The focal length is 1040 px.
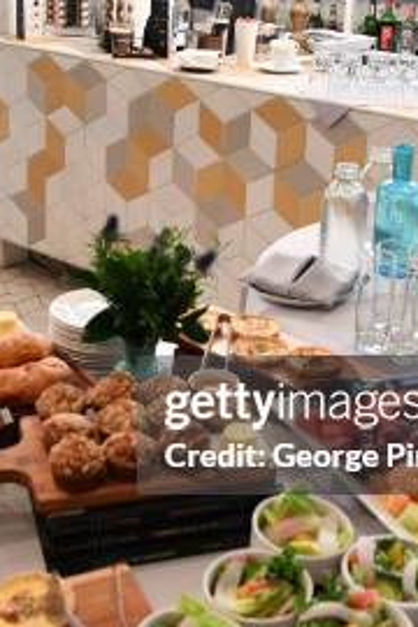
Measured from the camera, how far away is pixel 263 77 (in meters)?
3.98

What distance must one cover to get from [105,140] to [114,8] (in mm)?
569

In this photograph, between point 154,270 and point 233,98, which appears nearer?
point 154,270

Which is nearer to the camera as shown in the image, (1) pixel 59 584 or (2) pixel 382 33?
(1) pixel 59 584

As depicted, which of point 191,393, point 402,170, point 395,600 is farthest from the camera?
point 402,170

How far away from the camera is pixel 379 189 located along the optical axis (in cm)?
231

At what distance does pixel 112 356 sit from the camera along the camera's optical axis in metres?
1.87

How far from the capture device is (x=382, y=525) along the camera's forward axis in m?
1.50

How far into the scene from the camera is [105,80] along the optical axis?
14.0 ft

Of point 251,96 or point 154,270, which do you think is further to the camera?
point 251,96

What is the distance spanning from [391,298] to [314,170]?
1.74 metres

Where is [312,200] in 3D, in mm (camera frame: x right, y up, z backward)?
(378, 413, -3769)

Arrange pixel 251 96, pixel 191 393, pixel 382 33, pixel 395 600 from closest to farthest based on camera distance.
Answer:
pixel 395 600
pixel 191 393
pixel 251 96
pixel 382 33

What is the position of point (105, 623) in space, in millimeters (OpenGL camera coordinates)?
(-122, -365, -1296)

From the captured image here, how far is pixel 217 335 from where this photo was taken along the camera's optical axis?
1869 millimetres

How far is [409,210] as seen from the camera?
2.30m

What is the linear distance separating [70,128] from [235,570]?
135 inches

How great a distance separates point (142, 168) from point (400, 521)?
3011 millimetres

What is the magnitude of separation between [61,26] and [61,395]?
355 centimetres

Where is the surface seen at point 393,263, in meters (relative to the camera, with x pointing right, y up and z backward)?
(0.37, 0.10, -2.08)

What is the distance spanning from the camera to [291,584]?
1281 millimetres

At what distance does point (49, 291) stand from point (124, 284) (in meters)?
3.16

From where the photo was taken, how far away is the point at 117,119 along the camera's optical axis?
4.30 meters
